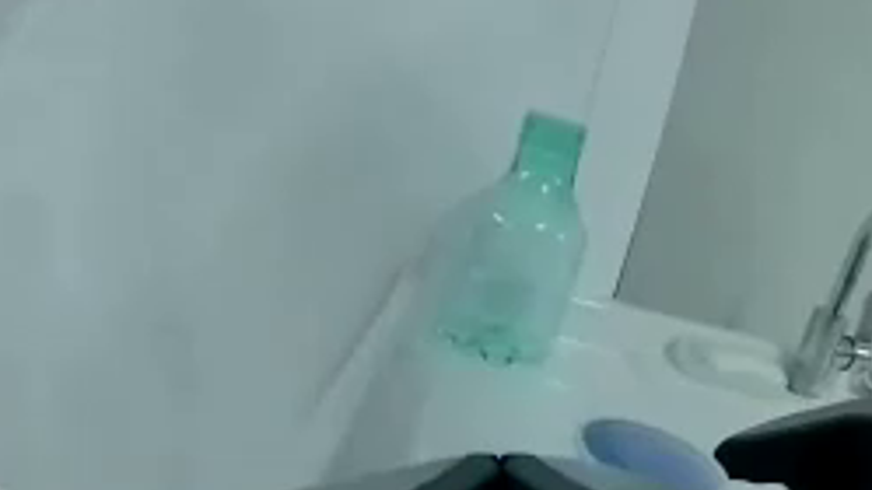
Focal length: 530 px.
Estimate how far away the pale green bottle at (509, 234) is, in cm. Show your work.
Actual span ≈ 11.7 cm
Opposite edges: (465, 220), (581, 259)
Apparent span = √((581 - 465)² + (259 - 220)²) = 122 px
Depth = focal length · actual span / apparent span = 530 · 11.7 / 122 = 50.8 cm
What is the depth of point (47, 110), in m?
0.68
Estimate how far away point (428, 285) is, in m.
0.56
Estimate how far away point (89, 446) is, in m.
0.71
